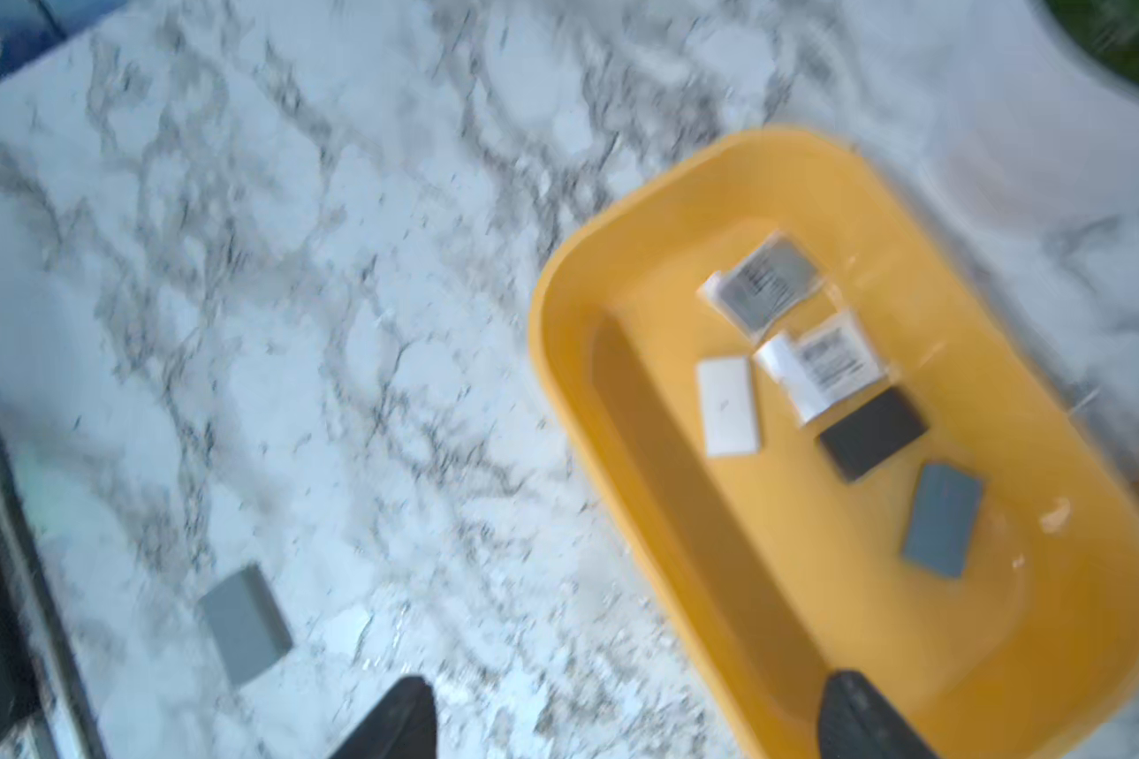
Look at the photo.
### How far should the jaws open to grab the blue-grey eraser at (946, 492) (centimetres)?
2.8 centimeters

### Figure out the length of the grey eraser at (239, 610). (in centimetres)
4.5 centimeters

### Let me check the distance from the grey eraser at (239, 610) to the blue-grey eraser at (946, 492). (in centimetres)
33.5 centimeters

